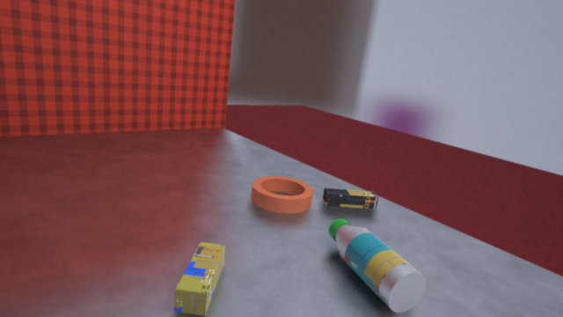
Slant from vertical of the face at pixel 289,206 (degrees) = 0
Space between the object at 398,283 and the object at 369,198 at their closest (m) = 0.12
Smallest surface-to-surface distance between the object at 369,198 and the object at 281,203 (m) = 0.02
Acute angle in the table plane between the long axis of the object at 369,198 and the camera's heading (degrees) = 81
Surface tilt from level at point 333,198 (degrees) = 88
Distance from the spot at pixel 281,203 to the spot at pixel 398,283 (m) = 0.24
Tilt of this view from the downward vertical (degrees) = 74
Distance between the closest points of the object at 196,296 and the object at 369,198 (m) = 0.25
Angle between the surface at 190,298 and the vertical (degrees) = 0
